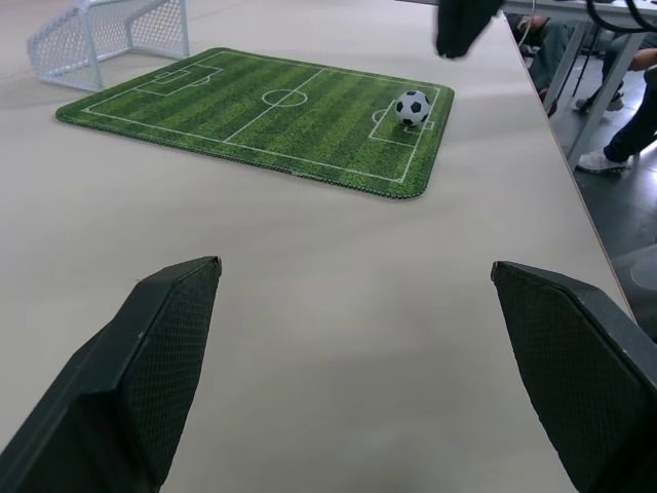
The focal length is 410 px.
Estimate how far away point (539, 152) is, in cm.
26.3
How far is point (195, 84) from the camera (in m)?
0.29
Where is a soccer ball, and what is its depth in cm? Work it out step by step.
Pixel: (412, 108)
Endpoints: (397, 115), (428, 100)
Apparent size = sqrt((428 - 397)**2 + (115 - 100)**2) = 34 px
True size ~ 2.3 cm
Distance from the camera = focal length * true size / apparent size = 410 * 2.3 / 34 = 27.7 cm
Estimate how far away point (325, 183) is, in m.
0.21
